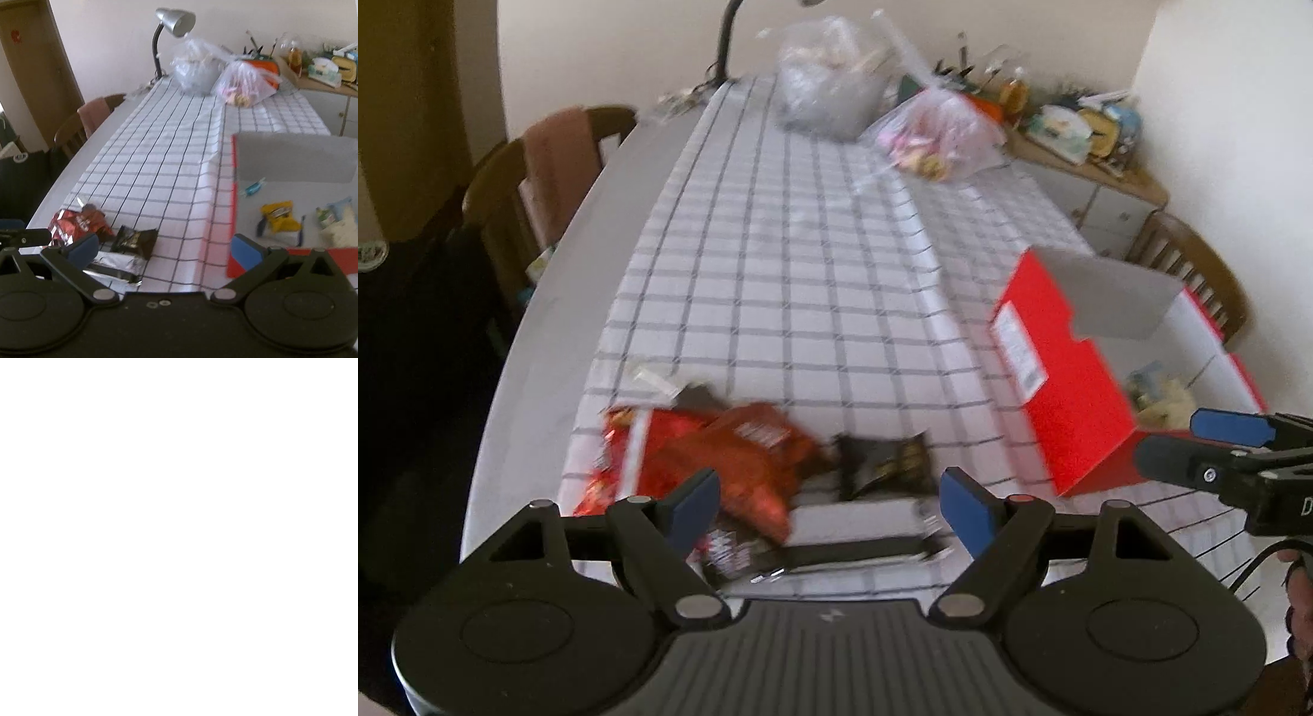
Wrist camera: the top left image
which one closer to camera, the yellow pack @ <279, 216> or the blue candy @ <254, 187>? Answer in a sentence. When the yellow pack @ <279, 216> and the blue candy @ <254, 187> are compared by distance to the camera, the closer is the yellow pack.
which one closer to camera, the small green pack @ <325, 218> or the checked cloth @ <159, 165>? Answer in a sentence. When the small green pack @ <325, 218> and the checked cloth @ <159, 165> are compared by distance to the camera, the closer is the small green pack.
which one closer to camera, the silver bar @ <115, 266> or the point at <298, 275>? Answer in a sentence. When the silver bar @ <115, 266> and the point at <298, 275> are compared by distance to the camera, the closer is the point at <298, 275>.
which one closer to camera, the point at <253, 60> or the point at <15, 112>? Answer in a sentence. When the point at <253, 60> and the point at <15, 112> are compared by distance to the camera, the closer is the point at <253, 60>.
which one closer to camera, the point at <208, 280> or the point at <88, 341>? Answer in a sentence. When the point at <208, 280> and the point at <88, 341> are compared by distance to the camera, the closer is the point at <88, 341>.
